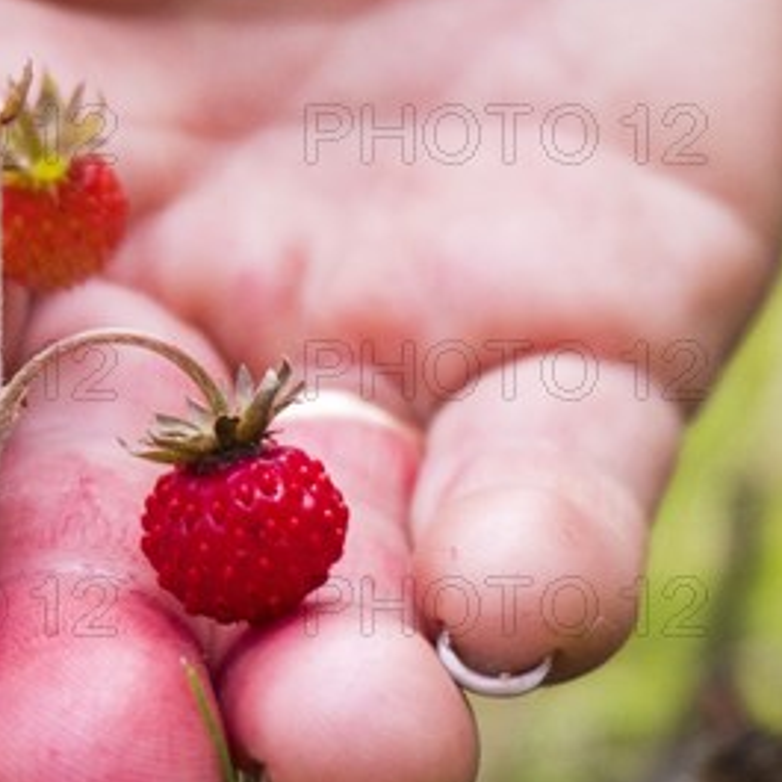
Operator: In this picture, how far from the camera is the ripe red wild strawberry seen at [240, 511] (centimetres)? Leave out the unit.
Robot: 22.8
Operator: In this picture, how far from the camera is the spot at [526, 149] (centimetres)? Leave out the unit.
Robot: 30.3
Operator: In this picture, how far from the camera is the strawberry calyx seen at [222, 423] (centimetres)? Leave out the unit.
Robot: 23.6
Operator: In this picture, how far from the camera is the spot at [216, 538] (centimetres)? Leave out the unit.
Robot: 22.8
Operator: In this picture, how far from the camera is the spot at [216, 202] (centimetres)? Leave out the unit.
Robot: 29.2
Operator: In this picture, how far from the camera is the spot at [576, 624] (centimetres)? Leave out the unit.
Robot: 23.6
